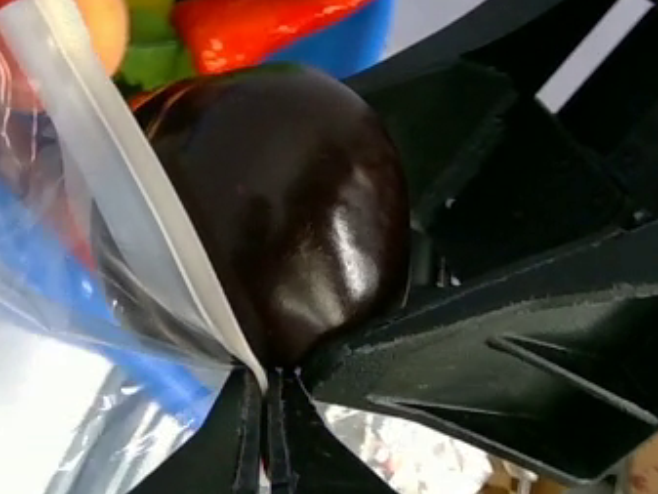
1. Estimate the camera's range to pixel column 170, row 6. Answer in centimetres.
Maybe 37.6 centimetres.
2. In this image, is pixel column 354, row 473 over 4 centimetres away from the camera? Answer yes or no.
yes
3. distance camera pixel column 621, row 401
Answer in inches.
It's about 6.6 inches away.
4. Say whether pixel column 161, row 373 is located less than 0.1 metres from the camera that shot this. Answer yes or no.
no
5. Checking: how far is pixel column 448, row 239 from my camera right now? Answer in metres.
0.230 metres, roughly.
